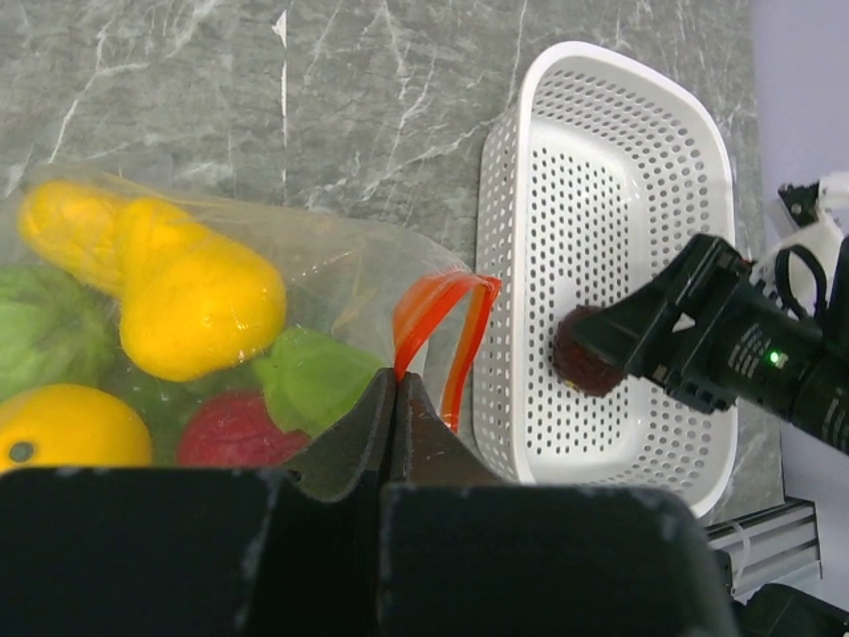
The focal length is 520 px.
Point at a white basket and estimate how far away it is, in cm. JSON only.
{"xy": [605, 169], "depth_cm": 50.1}
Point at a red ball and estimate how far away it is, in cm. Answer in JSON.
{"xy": [231, 431], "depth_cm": 25.3}
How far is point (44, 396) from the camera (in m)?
0.231
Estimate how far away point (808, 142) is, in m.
0.639
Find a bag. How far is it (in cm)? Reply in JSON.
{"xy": [210, 328], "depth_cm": 24.7}
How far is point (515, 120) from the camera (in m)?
0.352
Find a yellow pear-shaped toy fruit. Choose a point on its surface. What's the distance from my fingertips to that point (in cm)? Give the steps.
Where the fingertips would meet: at (401, 383), depth ≈ 14.9 cm
Yellow pear-shaped toy fruit: at (202, 297), depth ≈ 24.7 cm
Forward = object depth - fingertip depth = 24.7 - 14.9 = 9.8 cm
Right of the fingertips ≈ -9.9 cm
Down from the fingertips ≈ -2.9 cm
Distance = √(forward² + right² + down²) = √(9.8² + (-9.9)² + (-2.9)²) = 14.2 cm
